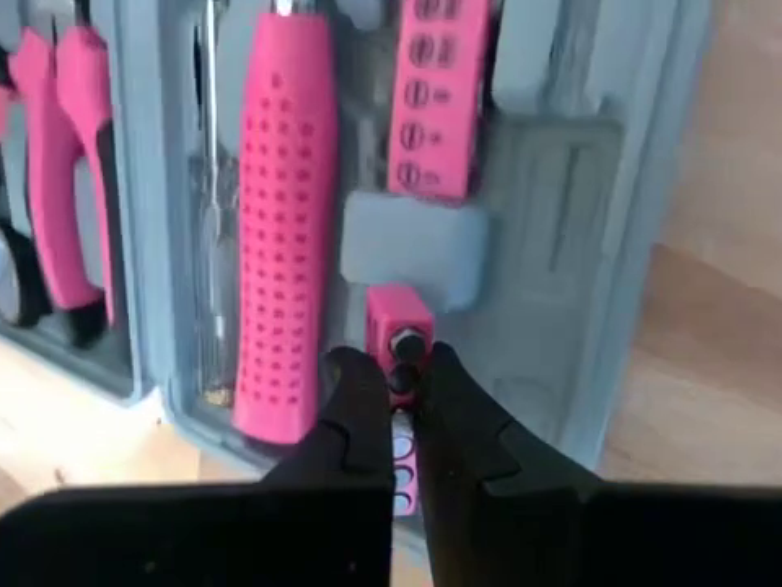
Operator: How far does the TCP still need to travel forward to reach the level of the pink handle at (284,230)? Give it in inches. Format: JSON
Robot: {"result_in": 0.9}
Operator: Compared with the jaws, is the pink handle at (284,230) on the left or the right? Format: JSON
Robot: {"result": "left"}
